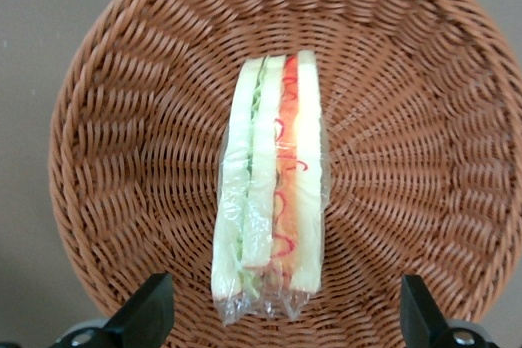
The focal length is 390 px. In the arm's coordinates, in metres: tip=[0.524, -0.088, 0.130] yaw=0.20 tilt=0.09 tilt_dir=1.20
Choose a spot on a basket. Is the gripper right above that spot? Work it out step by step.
Basket: pixel (446, 111)
Going straight down, the gripper lands at: (290, 278)
Error right in the picture ≈ 0.108 m
Error up in the picture ≈ 0.073 m
Picture right, in the arm's axes = (cos(yaw), sin(yaw)) = (cos(0.20), sin(0.20)) = (0.980, 0.199)
Picture up, in the arm's axes = (-sin(yaw), cos(yaw)) = (-0.199, 0.980)
Move = error right · picture right + error up · picture up = 0.108 · (0.980, 0.199) + 0.073 · (-0.199, 0.980) = (0.091, 0.093) m
Goal = tip + move = (0.524, -0.088) + (0.091, 0.093) = (0.615, 0.005) m
Length of the move = √(0.091² + 0.093²) = 0.130 m
Lined up (within 0.02 m)? 0.130 ≥ 0.02, so no
